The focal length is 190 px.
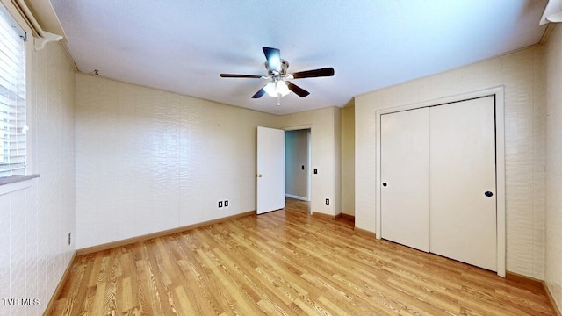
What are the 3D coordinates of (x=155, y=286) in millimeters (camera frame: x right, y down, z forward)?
(-1191, 1225, 1842)

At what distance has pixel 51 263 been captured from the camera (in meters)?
1.61

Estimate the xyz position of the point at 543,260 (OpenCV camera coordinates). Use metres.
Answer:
(2.40, 0.93, 1.77)

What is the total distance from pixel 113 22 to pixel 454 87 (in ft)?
11.1

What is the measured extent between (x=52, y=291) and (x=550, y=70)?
4.59 m

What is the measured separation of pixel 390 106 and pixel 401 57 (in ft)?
3.03

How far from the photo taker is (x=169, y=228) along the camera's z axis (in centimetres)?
307

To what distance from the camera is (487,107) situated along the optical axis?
2.06 m

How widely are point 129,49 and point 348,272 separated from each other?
315cm

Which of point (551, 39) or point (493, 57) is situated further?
point (493, 57)

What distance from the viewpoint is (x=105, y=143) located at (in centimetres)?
256

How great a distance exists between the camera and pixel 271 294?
5.70 ft

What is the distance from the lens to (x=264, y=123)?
448 centimetres

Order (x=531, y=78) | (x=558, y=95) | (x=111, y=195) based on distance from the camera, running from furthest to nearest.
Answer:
(x=111, y=195) > (x=531, y=78) > (x=558, y=95)

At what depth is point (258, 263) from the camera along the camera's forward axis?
2.24 m

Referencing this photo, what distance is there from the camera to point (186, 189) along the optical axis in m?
3.28

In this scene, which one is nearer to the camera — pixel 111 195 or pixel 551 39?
pixel 551 39

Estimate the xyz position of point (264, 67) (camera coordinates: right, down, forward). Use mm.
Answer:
(-183, -1025, 2182)

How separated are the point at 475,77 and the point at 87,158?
467 cm

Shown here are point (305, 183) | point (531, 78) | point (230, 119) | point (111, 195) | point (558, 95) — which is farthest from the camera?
point (305, 183)

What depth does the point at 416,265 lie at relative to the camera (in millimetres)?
2203

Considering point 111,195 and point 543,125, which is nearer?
point 543,125

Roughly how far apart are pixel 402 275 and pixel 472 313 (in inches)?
21.8
